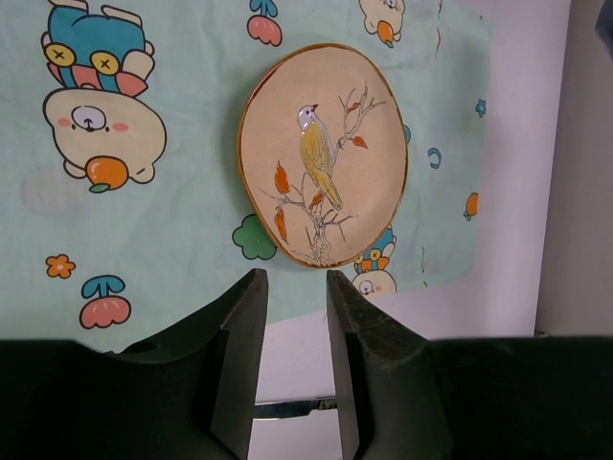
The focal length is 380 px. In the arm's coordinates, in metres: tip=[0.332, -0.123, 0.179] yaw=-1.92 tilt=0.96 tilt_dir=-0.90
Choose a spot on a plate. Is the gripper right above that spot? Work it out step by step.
Plate: at (324, 149)
Where the gripper would land: (167, 236)
Error right in the picture: about 0.145 m
Error up in the picture: about 0.073 m
Picture right, in the arm's axes = (cos(yaw), sin(yaw)) = (cos(-1.92), sin(-1.92)) = (-0.342, -0.940)
Picture up, in the arm's axes = (-sin(yaw), cos(yaw)) = (0.940, -0.342)
Move = error right * picture right + error up * picture up = 0.145 * (-0.342, -0.940) + 0.073 * (0.940, -0.342) = (0.019, -0.161) m
Target = tip + move = (0.332, -0.123) + (0.019, -0.161) = (0.351, -0.284) m
Distance to move = sqrt(0.019^2 + (-0.161)^2) = 0.162 m
Lined up (within 0.02 m)? 0.162 >= 0.02, so no
